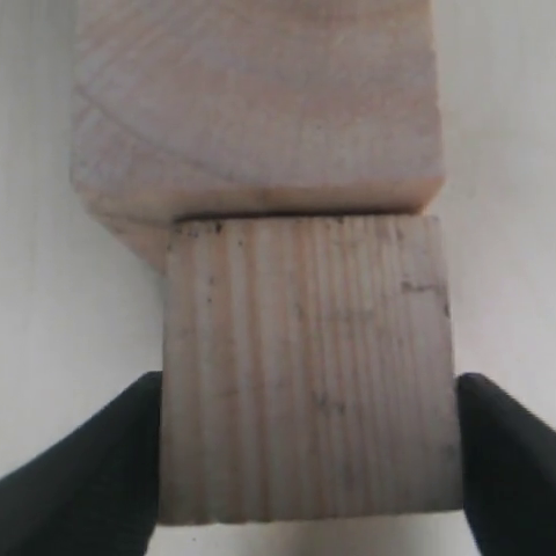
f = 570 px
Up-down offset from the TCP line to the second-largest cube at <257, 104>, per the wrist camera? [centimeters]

6.2cm up.

